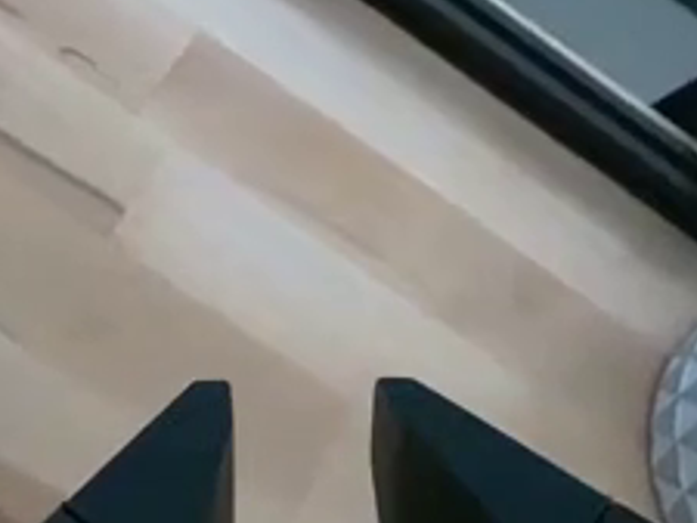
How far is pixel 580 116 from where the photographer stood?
15.74 inches

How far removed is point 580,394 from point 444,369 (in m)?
0.056

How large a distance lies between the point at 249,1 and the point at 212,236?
9.4 cm

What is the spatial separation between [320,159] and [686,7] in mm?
1583

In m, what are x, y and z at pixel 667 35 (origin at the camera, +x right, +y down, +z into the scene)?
(0.522, -0.375, 1.744)

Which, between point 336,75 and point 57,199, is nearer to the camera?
point 57,199

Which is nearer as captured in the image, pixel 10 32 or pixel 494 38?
pixel 10 32

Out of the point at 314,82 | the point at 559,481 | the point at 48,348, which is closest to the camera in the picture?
the point at 559,481

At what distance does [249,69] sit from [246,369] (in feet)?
0.360

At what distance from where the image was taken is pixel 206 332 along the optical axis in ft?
1.067

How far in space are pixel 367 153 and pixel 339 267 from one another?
0.047 m

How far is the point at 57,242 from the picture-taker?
1.026ft

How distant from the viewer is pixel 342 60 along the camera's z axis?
38.0 centimetres

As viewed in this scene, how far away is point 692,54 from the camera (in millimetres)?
1754

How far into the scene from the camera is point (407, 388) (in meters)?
0.105

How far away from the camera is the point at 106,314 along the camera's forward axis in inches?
12.30

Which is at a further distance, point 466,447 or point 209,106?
point 209,106

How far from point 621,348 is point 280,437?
5.66 inches

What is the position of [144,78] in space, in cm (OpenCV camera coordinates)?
(-7.1, -6.3, 34.3)

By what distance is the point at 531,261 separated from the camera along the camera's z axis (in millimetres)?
388

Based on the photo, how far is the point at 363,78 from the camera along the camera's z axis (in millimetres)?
382

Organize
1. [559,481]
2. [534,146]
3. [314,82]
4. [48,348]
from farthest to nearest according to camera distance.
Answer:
[534,146], [314,82], [48,348], [559,481]

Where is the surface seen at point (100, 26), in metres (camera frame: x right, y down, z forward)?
(-0.086, -0.081, 0.341)
